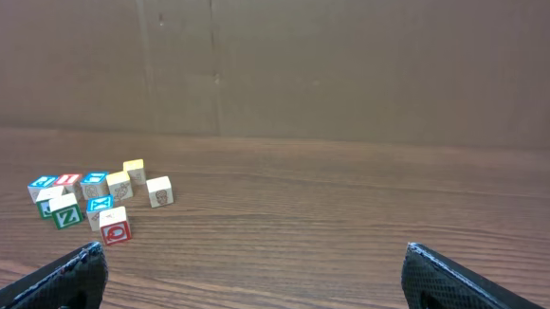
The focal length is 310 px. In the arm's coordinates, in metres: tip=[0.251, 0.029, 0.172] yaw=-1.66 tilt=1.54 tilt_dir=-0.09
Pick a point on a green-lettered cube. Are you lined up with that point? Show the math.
Green-lettered cube: at (64, 207)
Going straight down, the gripper lands: below the image
Offset right in the image ≈ -0.242 m
Offset up in the image ≈ 0.243 m
Image right, in the arm's axes = (cos(yaw), sin(yaw)) = (cos(-1.66), sin(-1.66)) = (-0.089, -0.996)
Image up, in the arm's axes = (-sin(yaw), cos(yaw)) = (0.996, -0.089)
Move = offset right · image right + offset up · image up = -0.242 · (-0.089, -0.996) + 0.243 · (0.996, -0.089) = (0.264, 0.219) m
New position = tip + move = (0.251, 0.029) + (0.264, 0.219) = (0.515, 0.248) m
Distance to move = √(0.264² + 0.219²) = 0.343 m
Lined up (within 0.02 m)? 0.343 ≥ 0.02, so no
